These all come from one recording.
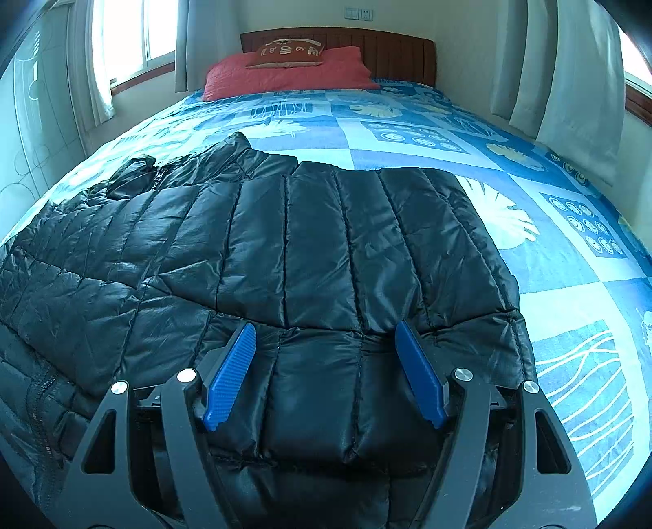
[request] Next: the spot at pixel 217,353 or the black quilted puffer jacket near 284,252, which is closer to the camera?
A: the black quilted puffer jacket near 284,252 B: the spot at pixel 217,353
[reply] B: the spot at pixel 217,353
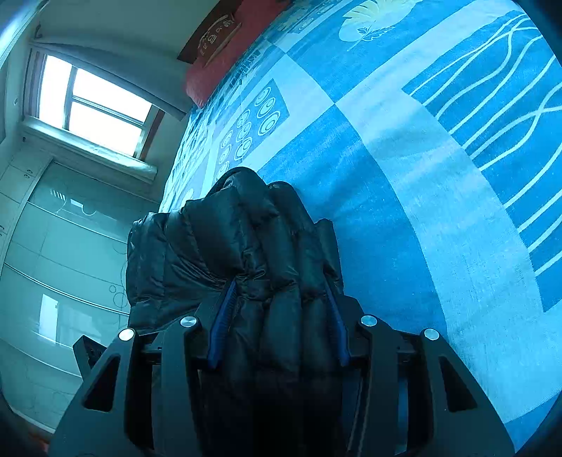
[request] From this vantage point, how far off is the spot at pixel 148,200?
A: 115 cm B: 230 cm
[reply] B: 230 cm
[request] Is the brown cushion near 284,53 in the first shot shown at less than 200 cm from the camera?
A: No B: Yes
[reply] B: Yes
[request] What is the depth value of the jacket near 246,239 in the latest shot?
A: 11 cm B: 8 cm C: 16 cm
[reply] A: 11 cm
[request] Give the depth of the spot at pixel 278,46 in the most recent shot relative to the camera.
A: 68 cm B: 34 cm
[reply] B: 34 cm
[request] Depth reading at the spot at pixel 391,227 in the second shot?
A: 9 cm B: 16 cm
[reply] A: 9 cm
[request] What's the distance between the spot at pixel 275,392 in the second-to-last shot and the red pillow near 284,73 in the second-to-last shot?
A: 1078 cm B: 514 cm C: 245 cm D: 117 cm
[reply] D: 117 cm
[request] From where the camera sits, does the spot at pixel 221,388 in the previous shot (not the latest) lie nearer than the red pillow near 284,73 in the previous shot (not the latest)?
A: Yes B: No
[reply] A: Yes
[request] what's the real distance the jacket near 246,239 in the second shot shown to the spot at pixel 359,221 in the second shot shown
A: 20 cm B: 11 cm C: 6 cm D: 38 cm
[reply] C: 6 cm
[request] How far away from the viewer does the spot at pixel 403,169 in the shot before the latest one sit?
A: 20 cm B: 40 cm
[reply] A: 20 cm
